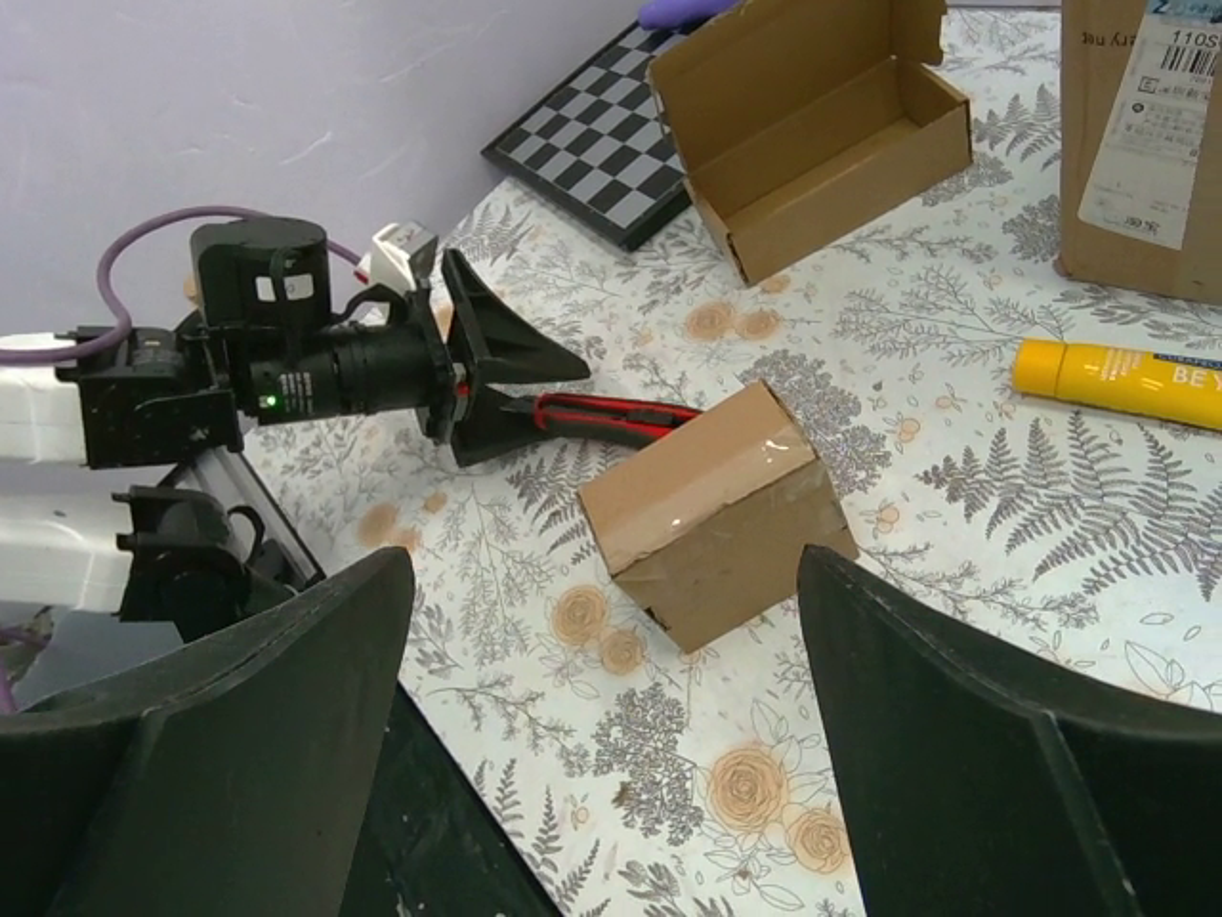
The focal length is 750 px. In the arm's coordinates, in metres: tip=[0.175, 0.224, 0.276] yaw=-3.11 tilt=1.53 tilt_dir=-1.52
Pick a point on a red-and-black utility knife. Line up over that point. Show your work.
Red-and-black utility knife: pixel (625, 421)
Where the gripper would land: (861, 828)
Gap right in the picture ≈ -0.101 m
Gap up in the picture ≈ 0.253 m
Picture right, in the arm's axes = (cos(yaw), sin(yaw)) = (cos(-3.11), sin(-3.11)) = (-1.000, -0.032)
Picture up, in the arm's axes = (-sin(yaw), cos(yaw)) = (0.032, -1.000)
Move = gap right × picture right + gap up × picture up = -0.101 × (-1.000, -0.032) + 0.253 × (0.032, -1.000) = (0.109, -0.250) m
Target = tip + move = (0.175, 0.224) + (0.109, -0.250) = (0.284, -0.026) m
Length of the move = √(0.109² + (-0.250)²) = 0.273 m
Lined up before moving (within 0.02 m)? 0.273 ≥ 0.02, so no
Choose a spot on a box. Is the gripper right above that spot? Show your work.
Box: pixel (701, 524)
Where the gripper would land: (861, 828)
Gap right in the picture ≈ -0.031 m
Gap up in the picture ≈ 0.110 m
Picture right, in the arm's axes = (cos(yaw), sin(yaw)) = (cos(-3.11), sin(-3.11)) = (-1.000, -0.032)
Picture up, in the arm's axes = (-sin(yaw), cos(yaw)) = (0.032, -1.000)
Move = gap right × picture right + gap up × picture up = -0.031 × (-1.000, -0.032) + 0.110 × (0.032, -1.000) = (0.035, -0.109) m
Target = tip + move = (0.175, 0.224) + (0.035, -0.109) = (0.210, 0.115) m
Length of the move = √(0.035² + (-0.109)²) = 0.114 m
Lined up (within 0.02 m)? 0.114 ≥ 0.02, so no
